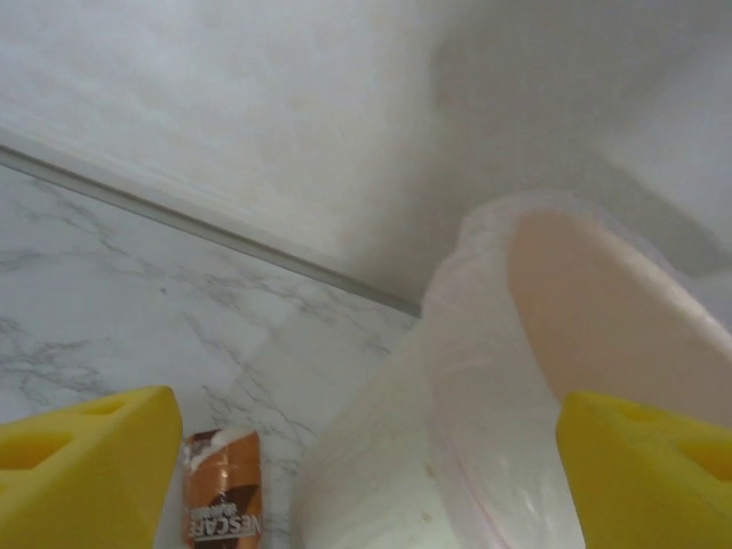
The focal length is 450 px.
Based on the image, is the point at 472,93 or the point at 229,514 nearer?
the point at 229,514

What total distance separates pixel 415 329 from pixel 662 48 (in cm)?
36.3

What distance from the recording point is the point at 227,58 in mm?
419

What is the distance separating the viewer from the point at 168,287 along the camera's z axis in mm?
465

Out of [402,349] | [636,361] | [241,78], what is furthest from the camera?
[241,78]

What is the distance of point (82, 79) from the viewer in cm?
43.4

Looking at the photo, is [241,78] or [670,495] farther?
[241,78]

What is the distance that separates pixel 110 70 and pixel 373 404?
0.400 meters

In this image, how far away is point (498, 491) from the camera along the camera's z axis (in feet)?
0.596

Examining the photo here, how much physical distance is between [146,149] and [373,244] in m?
0.288

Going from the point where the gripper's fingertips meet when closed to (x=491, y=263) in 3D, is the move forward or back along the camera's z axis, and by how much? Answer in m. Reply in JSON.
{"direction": "forward", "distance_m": 0.117}

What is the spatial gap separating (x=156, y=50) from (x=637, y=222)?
0.580 meters

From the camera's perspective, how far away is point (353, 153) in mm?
492

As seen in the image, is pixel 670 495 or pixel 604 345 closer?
pixel 670 495

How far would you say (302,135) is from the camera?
0.476 m

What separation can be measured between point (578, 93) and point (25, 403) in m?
0.557

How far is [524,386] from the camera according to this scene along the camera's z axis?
174 millimetres

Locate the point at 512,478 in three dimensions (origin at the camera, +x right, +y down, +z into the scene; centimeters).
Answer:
(5.9, 8.1, 17.6)

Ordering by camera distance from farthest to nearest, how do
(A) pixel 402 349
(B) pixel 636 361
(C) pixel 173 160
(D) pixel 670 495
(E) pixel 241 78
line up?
(C) pixel 173 160, (E) pixel 241 78, (B) pixel 636 361, (A) pixel 402 349, (D) pixel 670 495

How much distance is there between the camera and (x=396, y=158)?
1.627 ft

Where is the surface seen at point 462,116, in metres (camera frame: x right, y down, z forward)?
(0.101, -0.161, 0.460)

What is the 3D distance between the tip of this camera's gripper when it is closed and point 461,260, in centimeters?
15.0

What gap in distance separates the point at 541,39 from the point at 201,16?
0.307 metres

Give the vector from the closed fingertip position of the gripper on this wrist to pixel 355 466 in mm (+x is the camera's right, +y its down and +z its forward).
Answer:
(-7, 96, 196)

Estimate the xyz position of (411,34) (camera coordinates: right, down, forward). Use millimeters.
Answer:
(42, -216, 404)

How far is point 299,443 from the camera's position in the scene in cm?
42.9

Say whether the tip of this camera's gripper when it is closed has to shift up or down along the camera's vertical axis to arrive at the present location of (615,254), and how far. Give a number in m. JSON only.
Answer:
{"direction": "up", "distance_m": 0.044}
